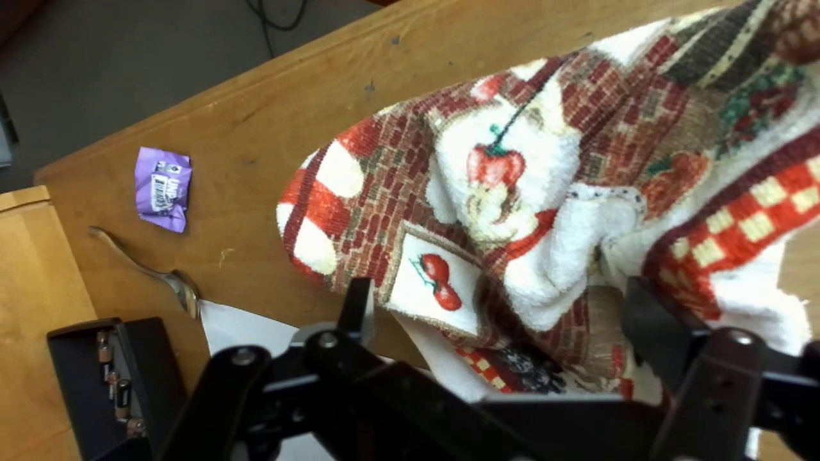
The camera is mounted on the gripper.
depth to the towel	6.9 in.
true length of the purple packet	2.7 in.
